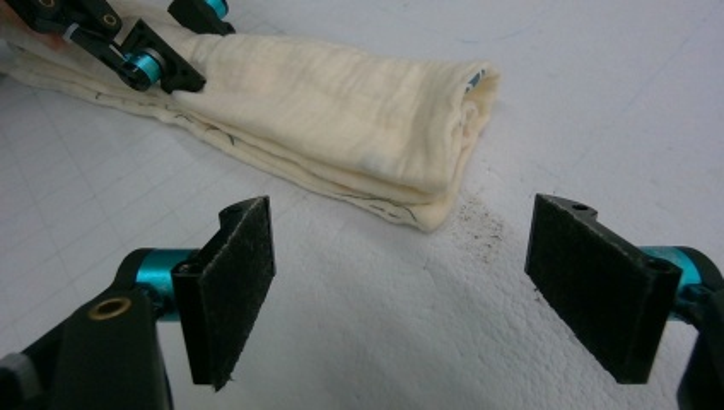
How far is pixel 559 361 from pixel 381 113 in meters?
0.114

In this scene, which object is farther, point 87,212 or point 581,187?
point 87,212

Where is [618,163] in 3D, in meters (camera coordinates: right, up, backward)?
(0.110, 0.018, -0.157)

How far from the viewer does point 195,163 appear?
184 mm

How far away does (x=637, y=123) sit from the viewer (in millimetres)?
167

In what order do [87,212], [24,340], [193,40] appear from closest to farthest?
[24,340] → [87,212] → [193,40]

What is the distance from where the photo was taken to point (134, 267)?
75mm

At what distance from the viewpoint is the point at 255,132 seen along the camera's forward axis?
0.175 meters

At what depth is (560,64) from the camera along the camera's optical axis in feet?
0.640

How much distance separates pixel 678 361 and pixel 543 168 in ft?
0.265

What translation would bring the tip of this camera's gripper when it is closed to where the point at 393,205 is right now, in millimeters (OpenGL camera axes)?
(4, 6, -42)

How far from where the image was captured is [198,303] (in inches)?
2.61

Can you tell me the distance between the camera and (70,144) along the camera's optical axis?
20.3 cm

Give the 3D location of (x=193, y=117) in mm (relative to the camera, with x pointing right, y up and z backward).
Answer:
(-89, 46, -195)

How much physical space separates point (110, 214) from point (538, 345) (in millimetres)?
187

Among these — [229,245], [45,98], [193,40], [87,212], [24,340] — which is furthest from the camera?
[45,98]

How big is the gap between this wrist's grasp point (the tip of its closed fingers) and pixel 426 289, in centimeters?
3.6

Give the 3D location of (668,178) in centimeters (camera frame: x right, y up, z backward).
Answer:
(12.5, 1.1, -15.0)

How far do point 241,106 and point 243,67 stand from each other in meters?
0.024

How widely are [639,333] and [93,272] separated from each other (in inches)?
7.29

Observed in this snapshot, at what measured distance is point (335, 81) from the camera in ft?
0.572

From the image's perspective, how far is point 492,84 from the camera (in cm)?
16.4

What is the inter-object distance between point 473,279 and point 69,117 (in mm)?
241

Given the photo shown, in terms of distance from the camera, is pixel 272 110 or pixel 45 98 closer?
pixel 272 110

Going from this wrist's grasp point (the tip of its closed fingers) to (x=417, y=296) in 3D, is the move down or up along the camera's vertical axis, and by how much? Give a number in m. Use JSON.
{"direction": "down", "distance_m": 0.027}

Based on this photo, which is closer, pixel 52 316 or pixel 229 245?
pixel 229 245

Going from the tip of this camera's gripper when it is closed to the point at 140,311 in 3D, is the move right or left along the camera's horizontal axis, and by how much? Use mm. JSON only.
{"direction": "left", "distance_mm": 45}
